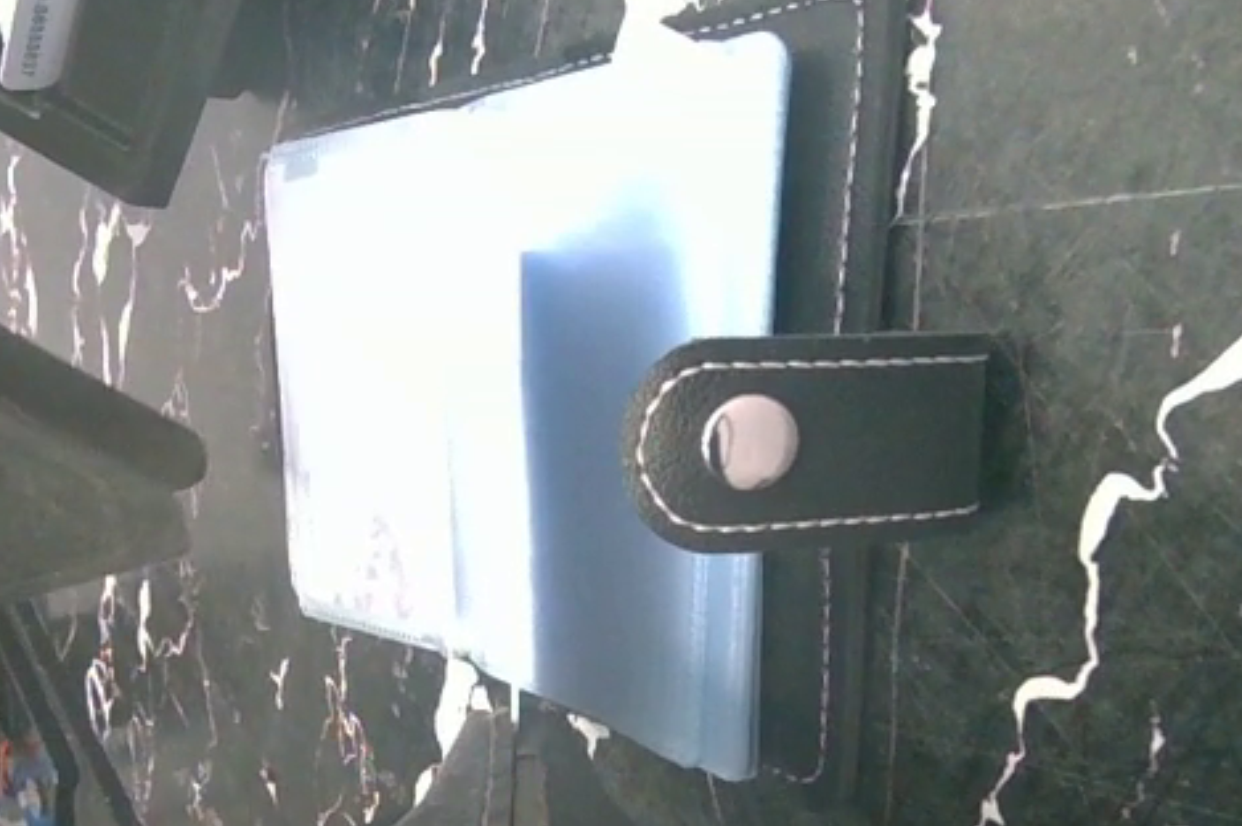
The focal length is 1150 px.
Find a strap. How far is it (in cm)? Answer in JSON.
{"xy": [801, 438], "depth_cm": 12.0}
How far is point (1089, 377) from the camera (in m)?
0.120
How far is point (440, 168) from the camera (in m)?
0.193
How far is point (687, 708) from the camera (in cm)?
16.4
